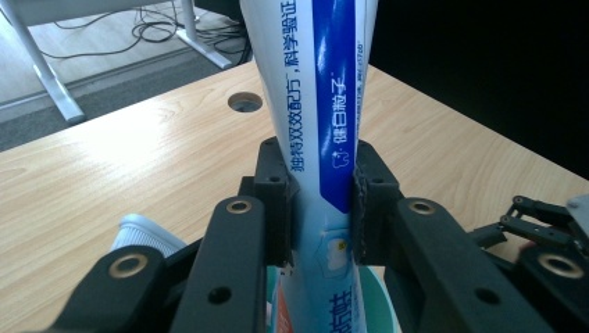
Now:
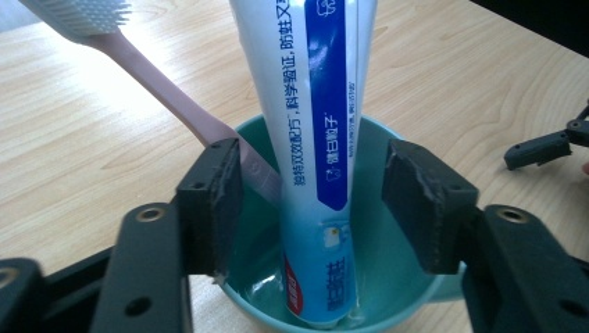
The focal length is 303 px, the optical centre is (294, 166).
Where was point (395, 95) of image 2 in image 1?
hidden
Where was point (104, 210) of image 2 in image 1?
hidden
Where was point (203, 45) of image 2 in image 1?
[207, 145]
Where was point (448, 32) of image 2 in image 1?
[409, 125]
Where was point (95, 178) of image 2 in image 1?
hidden
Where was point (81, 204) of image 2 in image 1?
hidden
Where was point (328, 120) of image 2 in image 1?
moved
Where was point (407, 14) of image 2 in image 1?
[376, 109]
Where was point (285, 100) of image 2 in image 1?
moved
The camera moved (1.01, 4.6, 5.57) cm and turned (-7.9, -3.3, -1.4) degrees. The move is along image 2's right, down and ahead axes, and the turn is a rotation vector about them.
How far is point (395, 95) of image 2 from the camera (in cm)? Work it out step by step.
In image 1: hidden, so can't triangulate
Depth ≈ 28.6 cm
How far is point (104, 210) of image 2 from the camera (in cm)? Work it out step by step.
In image 1: hidden, so can't triangulate
Depth ≈ 19.9 cm
